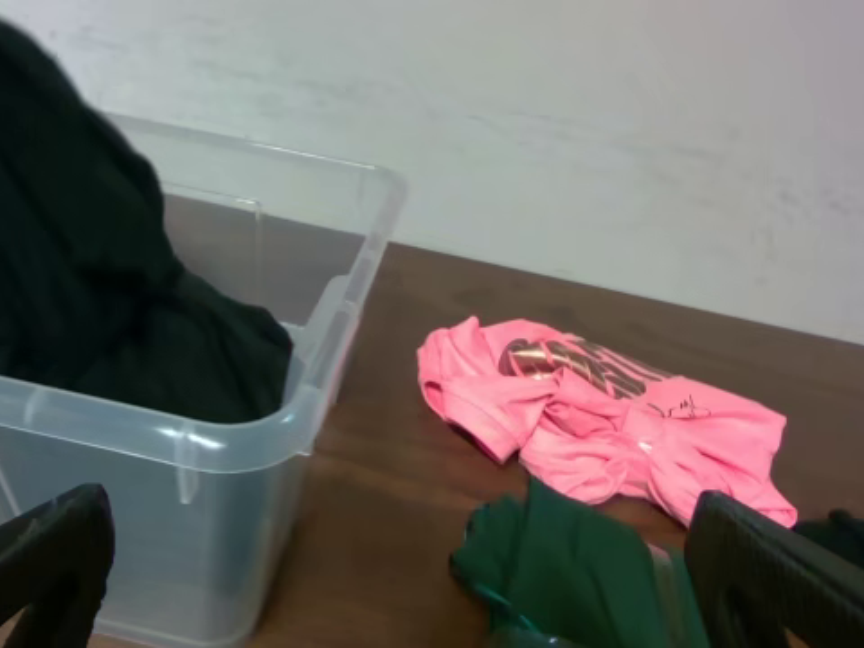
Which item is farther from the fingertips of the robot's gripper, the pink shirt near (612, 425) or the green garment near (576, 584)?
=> The pink shirt
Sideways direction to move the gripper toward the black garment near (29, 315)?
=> Left
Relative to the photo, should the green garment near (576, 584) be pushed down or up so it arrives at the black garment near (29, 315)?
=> Up
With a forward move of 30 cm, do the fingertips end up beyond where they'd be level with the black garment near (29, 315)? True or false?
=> True
